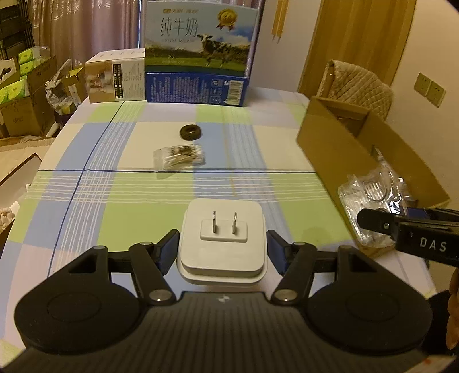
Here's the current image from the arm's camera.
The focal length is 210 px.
Which is closest to the camera between the cardboard box @ (115, 74) and the white charger?
[A] the cardboard box
[B] the white charger
B
Is the white charger small enough across to fit a 70 mm opening?
[A] No
[B] Yes
B
